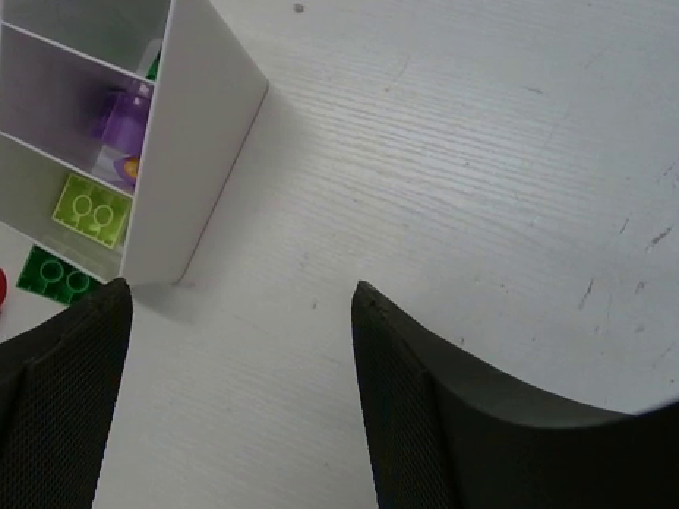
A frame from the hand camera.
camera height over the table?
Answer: About 327 mm
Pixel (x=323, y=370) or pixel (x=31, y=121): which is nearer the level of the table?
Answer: Pixel (x=323, y=370)
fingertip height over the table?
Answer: About 185 mm
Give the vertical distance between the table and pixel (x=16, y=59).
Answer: About 98 mm
